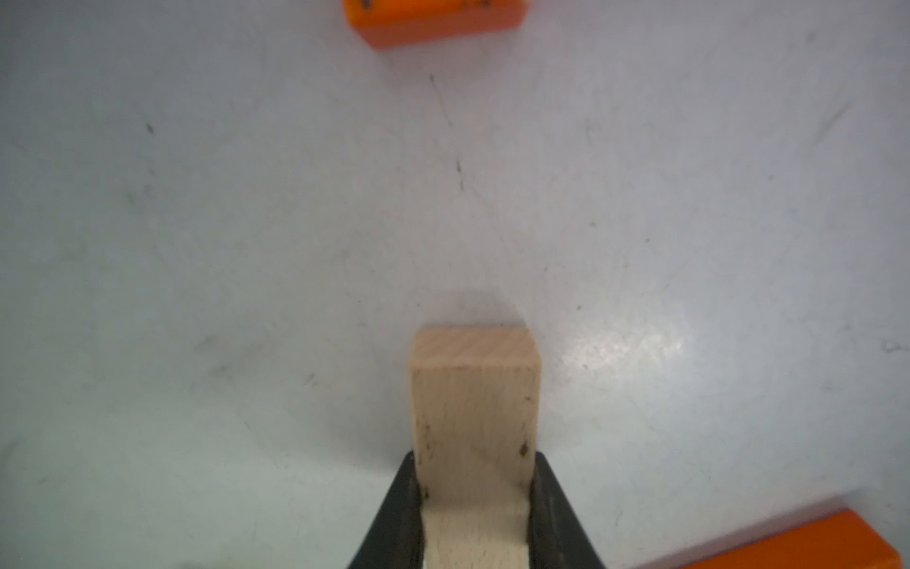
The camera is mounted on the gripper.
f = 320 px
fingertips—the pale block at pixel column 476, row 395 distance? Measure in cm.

3.8 cm

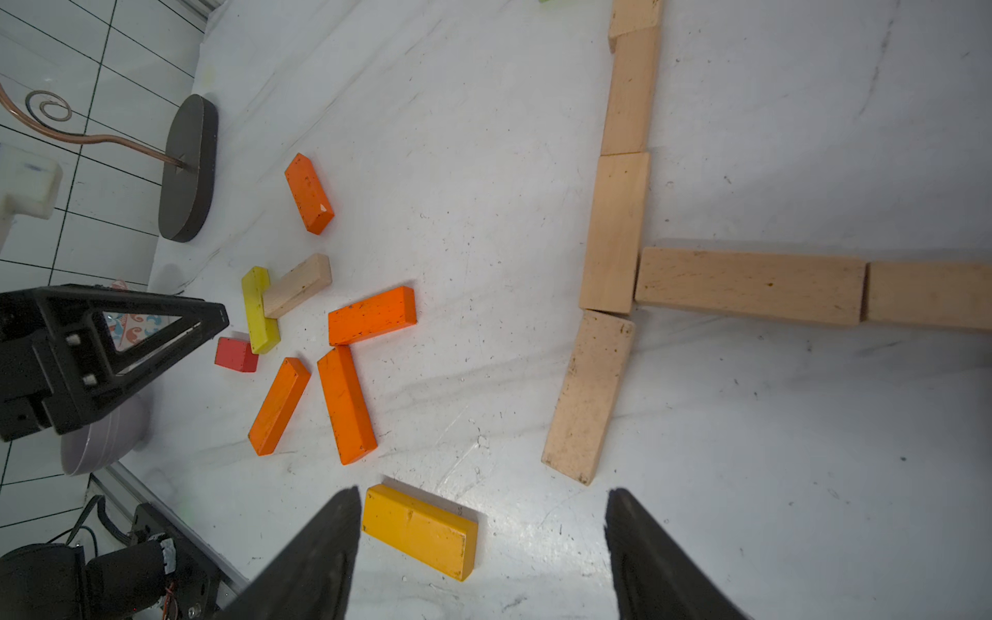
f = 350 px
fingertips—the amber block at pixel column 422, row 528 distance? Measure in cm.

17.0 cm

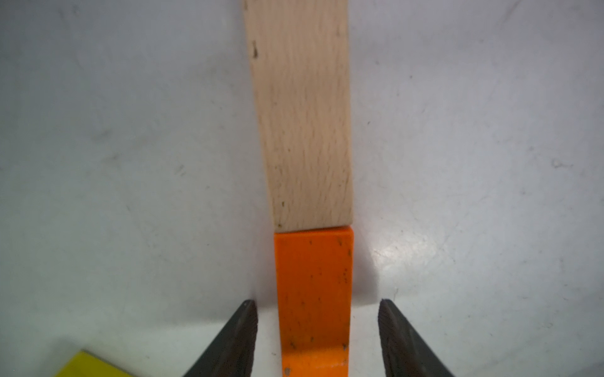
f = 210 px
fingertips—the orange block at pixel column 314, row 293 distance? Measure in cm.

2.1 cm

